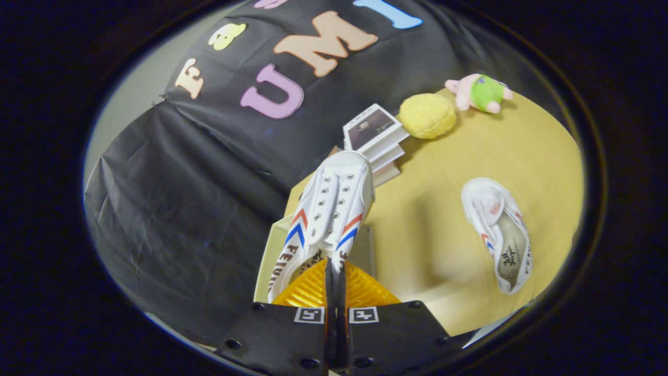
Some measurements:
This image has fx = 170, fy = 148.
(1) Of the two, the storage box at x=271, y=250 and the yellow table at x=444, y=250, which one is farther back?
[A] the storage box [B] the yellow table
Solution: A
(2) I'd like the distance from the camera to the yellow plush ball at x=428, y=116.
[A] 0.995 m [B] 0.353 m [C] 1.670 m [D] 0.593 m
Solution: B
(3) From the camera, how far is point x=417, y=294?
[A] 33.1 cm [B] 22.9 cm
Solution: B
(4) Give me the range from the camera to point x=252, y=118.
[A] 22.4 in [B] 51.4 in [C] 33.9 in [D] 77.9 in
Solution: C
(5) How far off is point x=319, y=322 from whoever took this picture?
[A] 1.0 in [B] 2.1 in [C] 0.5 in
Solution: B
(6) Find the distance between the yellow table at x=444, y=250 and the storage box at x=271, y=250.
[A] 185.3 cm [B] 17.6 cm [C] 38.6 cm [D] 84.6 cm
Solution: C
